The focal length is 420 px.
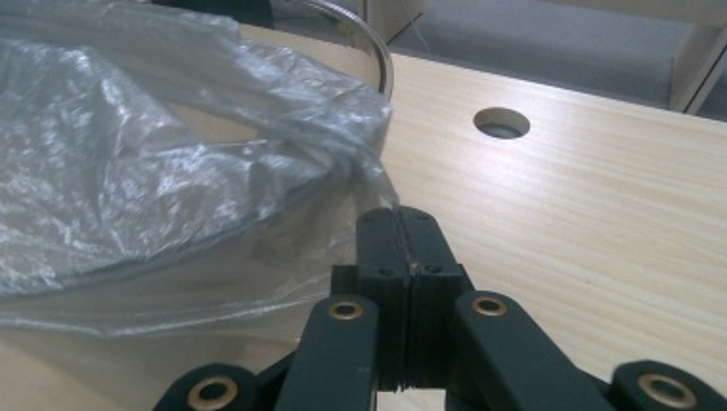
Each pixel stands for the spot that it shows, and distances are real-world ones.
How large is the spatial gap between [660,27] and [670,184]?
218.5 cm

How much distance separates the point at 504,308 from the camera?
72 millimetres

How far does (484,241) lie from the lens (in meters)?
0.285

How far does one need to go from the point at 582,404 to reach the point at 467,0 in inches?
99.45

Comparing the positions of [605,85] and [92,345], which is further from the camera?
[605,85]

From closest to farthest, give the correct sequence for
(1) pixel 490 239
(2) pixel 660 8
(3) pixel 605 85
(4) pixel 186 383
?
(4) pixel 186 383 → (1) pixel 490 239 → (2) pixel 660 8 → (3) pixel 605 85

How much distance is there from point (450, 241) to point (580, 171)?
13.3cm

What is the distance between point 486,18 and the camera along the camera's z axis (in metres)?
2.095

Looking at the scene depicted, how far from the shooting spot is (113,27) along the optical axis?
0.165m

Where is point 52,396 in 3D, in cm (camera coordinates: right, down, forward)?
(-16.8, 10.3, 21.6)

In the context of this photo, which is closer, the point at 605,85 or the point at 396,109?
the point at 396,109

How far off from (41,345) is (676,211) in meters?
0.426

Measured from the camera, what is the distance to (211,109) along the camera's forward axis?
16.8 cm

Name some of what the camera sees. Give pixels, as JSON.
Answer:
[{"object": "bag", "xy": [142, 142]}]

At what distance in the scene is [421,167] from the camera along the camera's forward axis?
34.0cm

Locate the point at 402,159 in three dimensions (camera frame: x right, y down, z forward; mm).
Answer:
(32, -38, 347)

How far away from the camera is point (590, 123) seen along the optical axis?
37.8 cm

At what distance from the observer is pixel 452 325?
73 mm
